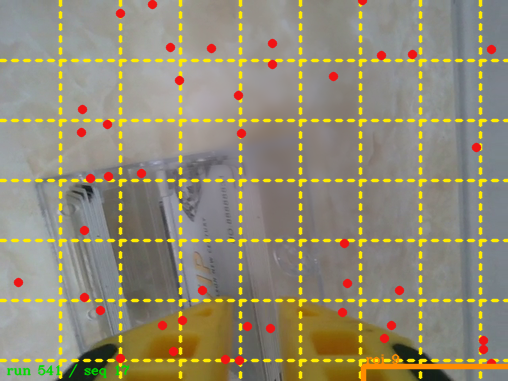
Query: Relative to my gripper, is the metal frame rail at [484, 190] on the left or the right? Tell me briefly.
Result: Hmm, right.
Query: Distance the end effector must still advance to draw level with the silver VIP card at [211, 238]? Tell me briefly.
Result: The silver VIP card at [211, 238]: 0.030 metres.
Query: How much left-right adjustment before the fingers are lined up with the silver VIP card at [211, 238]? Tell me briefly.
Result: Should be 0.017 metres to the left.
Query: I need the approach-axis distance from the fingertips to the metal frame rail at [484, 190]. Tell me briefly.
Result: The metal frame rail at [484, 190] is 0.225 metres ahead.
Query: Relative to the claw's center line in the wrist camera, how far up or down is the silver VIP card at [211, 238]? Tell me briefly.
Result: Nudge it 0.006 metres up.
